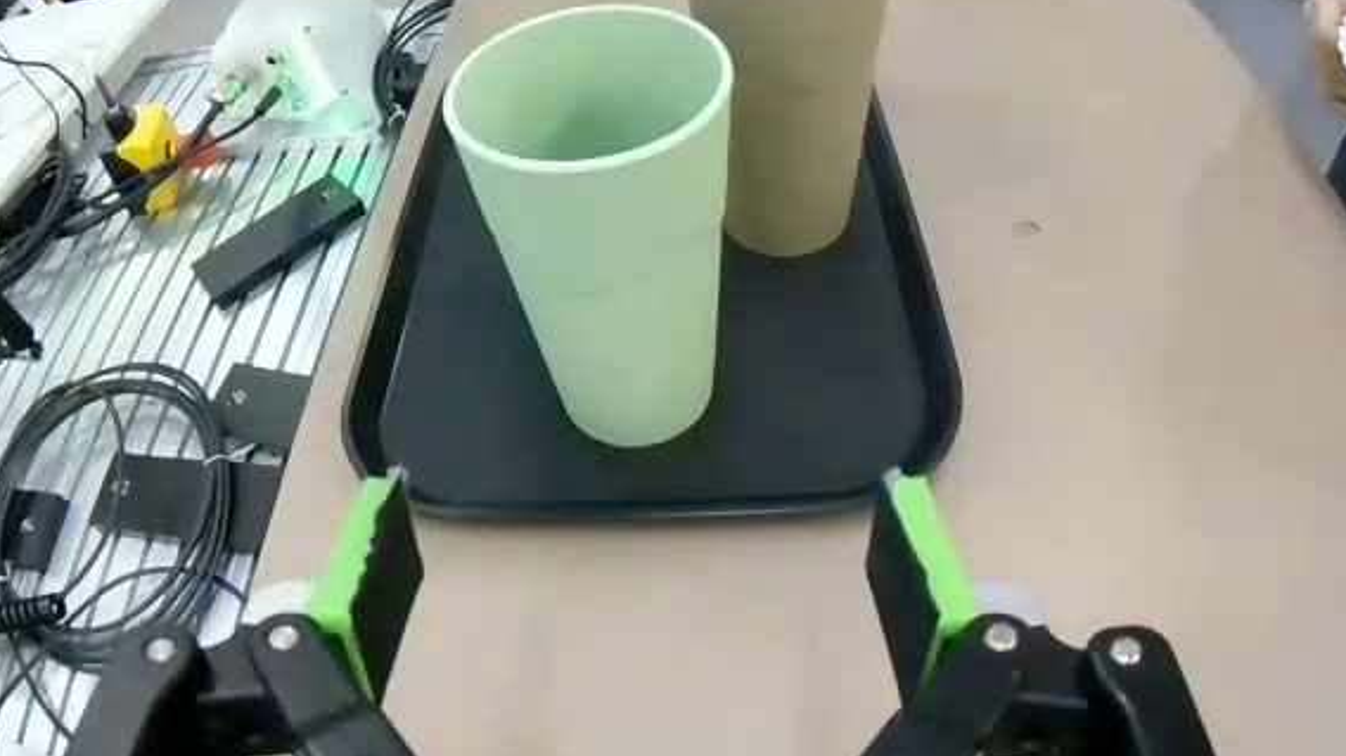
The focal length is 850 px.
Q1. Exceeds 3.5 cm in width: the mint cup? Return a boolean.
A1. True

Q2. Tell me the distance from the camera to the mint cup. [centimeters] Tell me briefly.
A2. The camera is 30.0 cm from the mint cup.

